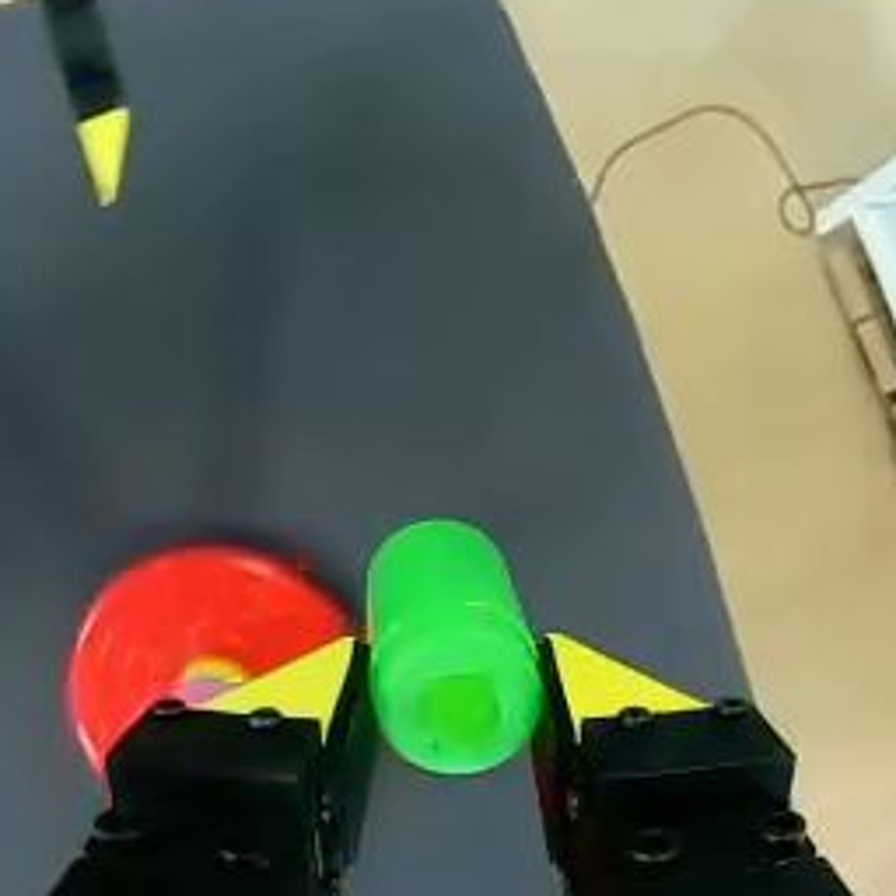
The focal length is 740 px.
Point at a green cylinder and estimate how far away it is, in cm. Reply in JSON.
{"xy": [456, 649], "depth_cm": 9.8}
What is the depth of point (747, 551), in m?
1.292
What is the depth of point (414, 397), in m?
0.454
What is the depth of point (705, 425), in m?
1.335
